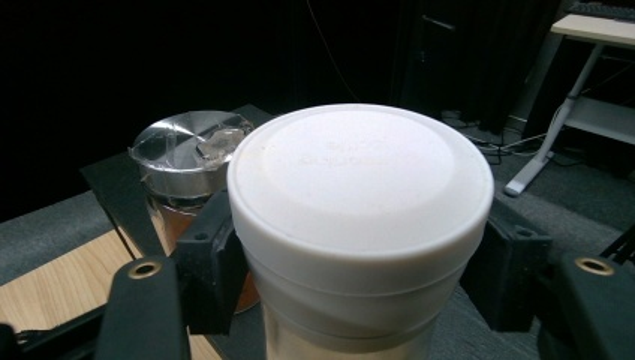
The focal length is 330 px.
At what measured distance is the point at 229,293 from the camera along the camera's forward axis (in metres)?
0.075

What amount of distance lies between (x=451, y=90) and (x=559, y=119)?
0.627 meters

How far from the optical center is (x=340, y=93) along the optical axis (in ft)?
5.596

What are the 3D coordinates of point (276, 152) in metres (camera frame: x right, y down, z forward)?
(-0.009, -0.006, 0.072)

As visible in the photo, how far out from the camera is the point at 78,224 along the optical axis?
1.313m

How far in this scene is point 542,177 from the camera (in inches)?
66.66

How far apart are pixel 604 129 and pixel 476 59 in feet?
2.372

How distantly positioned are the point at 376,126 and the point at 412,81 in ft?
5.503

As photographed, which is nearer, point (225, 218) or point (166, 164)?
point (225, 218)

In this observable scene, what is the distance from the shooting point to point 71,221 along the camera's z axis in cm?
132.7

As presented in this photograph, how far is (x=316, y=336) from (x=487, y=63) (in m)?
2.156

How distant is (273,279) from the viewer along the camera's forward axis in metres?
0.063

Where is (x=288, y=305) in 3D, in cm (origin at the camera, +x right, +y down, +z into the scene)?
(-0.6, 2.5, 6.5)

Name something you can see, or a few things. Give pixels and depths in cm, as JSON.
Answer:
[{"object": "silver-lidded jar", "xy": [187, 158], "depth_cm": 21.8}, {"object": "white-lidded jar", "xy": [358, 180], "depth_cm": 6.5}]

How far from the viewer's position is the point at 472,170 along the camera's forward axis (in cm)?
6.7

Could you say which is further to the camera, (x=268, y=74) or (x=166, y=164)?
(x=268, y=74)

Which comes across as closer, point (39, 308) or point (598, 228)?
point (39, 308)

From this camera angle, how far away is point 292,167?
0.068 m
